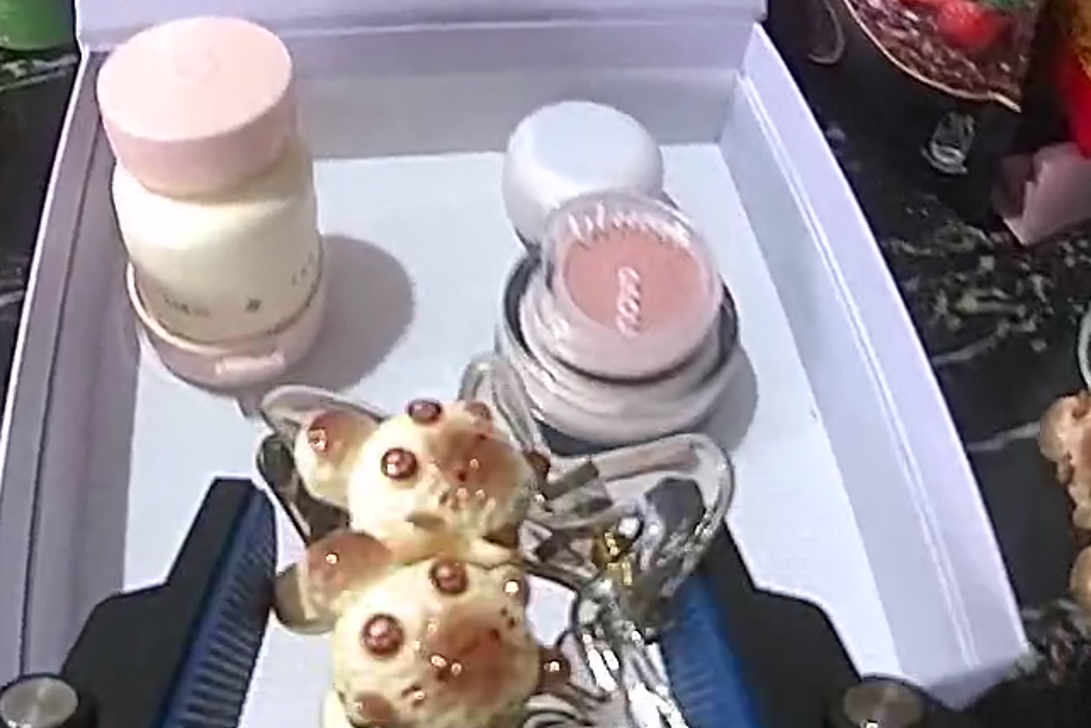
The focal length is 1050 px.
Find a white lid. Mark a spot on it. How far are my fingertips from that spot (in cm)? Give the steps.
Where the fingertips would meet: at (460, 497), depth ≈ 13.1 cm
White lid: at (583, 153), depth ≈ 31.6 cm
Forward = object depth − fingertip depth = 31.6 − 13.1 = 18.5 cm
Right of the fingertips ≈ 3.7 cm
Down from the fingertips ≈ -5.6 cm
Total distance = √(forward² + right² + down²) = √(18.5² + 3.7² + (-5.6)²) = 19.7 cm
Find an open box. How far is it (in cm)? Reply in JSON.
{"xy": [855, 307], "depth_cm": 27.8}
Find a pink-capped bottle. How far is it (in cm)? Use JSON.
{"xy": [211, 196], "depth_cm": 25.3}
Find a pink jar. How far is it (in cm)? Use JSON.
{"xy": [634, 307], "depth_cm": 27.0}
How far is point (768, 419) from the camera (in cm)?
29.6
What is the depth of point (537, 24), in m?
0.328
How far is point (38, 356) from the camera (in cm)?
24.6
